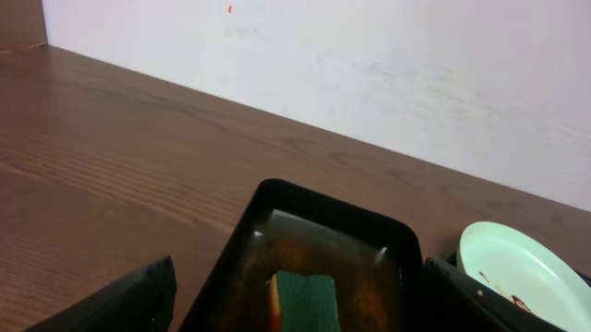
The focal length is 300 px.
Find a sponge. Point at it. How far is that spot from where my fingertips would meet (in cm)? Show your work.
Where the fingertips would meet: pixel (295, 272), depth ~ 9.5 cm
Sponge: pixel (306, 300), depth ~ 23.7 cm
Ahead = object depth - fingertip depth = 23.7 - 9.5 = 14.2 cm
Right of the fingertips ~ 0.7 cm
Down from the fingertips ~ 7.3 cm
Straight-line distance = sqrt(ahead**2 + right**2 + down**2) = sqrt(14.2**2 + 0.7**2 + 7.3**2) = 16.0 cm
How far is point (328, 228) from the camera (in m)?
0.35
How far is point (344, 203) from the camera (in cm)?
33.6
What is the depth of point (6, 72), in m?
0.46
